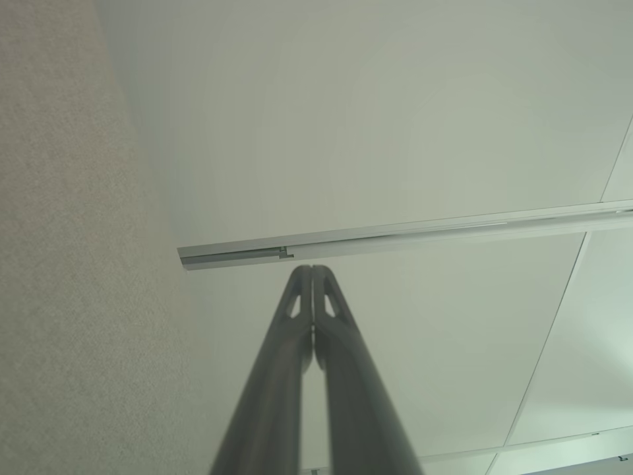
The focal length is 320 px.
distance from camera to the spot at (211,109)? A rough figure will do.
Its depth is about 0.61 m.
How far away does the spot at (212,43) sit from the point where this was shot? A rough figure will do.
Approximately 0.56 m.
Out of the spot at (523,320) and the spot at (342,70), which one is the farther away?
Looks like the spot at (523,320).
